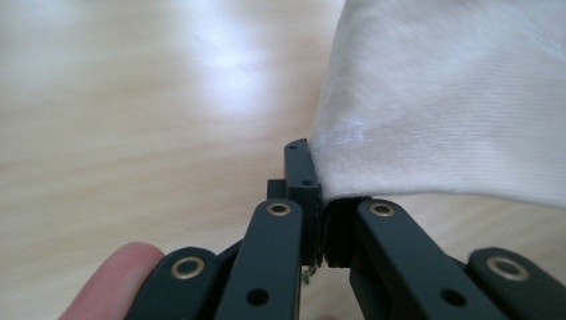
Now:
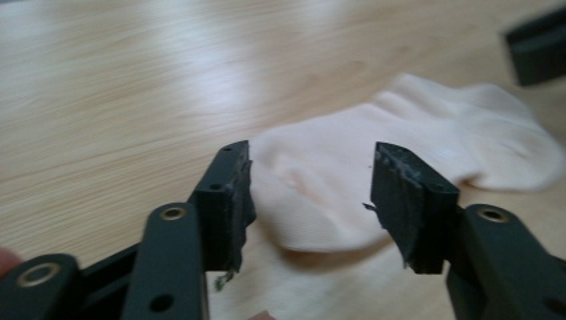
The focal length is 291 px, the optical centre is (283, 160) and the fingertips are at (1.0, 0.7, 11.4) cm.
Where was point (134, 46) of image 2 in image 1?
[155, 44]
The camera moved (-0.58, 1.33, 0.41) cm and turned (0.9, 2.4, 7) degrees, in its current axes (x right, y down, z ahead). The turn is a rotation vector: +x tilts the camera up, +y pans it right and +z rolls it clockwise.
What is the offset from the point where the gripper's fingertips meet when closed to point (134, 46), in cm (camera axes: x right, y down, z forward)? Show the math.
Same point in image 1: (155, 44)
Lens distortion: small
Without the rotation = (155, 44) rotated by (-0.9, -2.4, -7) degrees = (128, 64)
Parallax in y = 64 - 46 = 18 px
Pixels from centre = 64 - 160 = -96 px
Depth = (focal length * move down - pixels from centre * move ahead) / parallax = (291 * 1.33 - (-96) * 0.41) / 18 = (387.03 - (-39.36)) / 18 = 426.39 / 18 = 23.7 cm
Right of the camera: about -12.3 cm
Down from the camera: about -9.4 cm
Offset = (right, down, depth) - fingertips = (-12.3, -9.4, 23.7) - (1.0, 0.7, 11.4) = (-13.3, -10.1, 12.3) cm
Would the fingertips close on that exact spot? no
